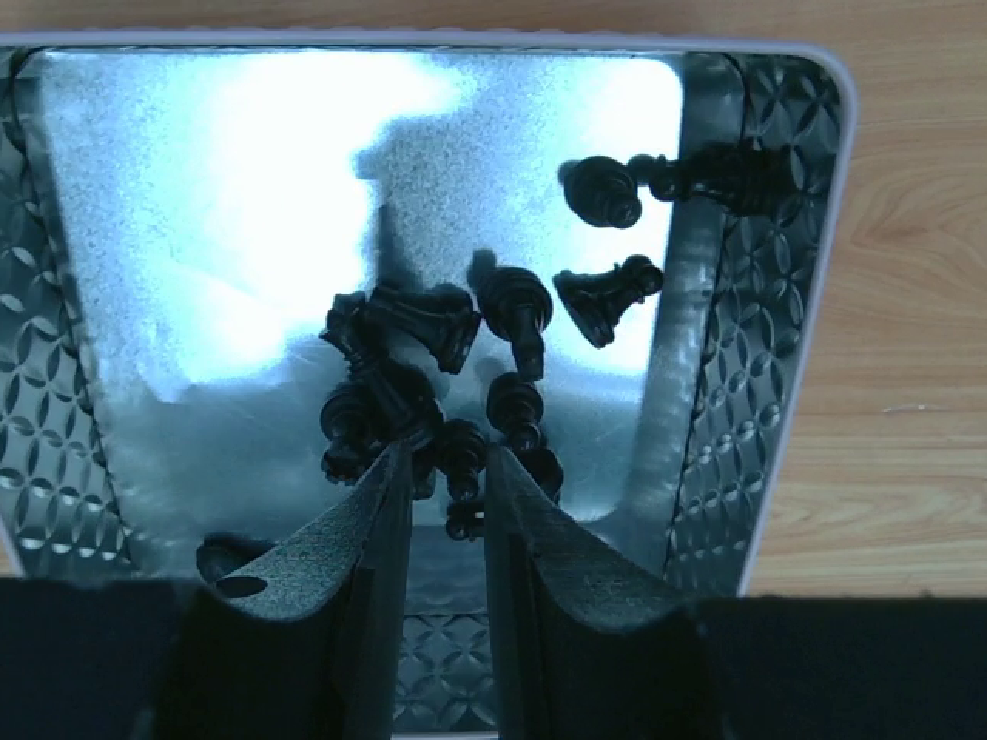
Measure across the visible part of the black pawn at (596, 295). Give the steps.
Real size ~ 2.3 cm
Endpoints: (572, 320), (636, 256)
Apparent size = sqrt((636 - 572)**2 + (320 - 256)**2) = 91 px
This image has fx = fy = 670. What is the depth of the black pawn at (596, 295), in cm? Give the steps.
Distance from the camera = focal length * real size / apparent size = 670 * 2.3 / 91 = 16.9 cm
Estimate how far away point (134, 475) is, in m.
0.196
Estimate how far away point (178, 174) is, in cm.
16.0
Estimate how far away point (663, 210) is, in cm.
16.6
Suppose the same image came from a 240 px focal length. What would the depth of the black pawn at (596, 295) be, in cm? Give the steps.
Distance from the camera = focal length * real size / apparent size = 240 * 2.3 / 91 = 6.1 cm
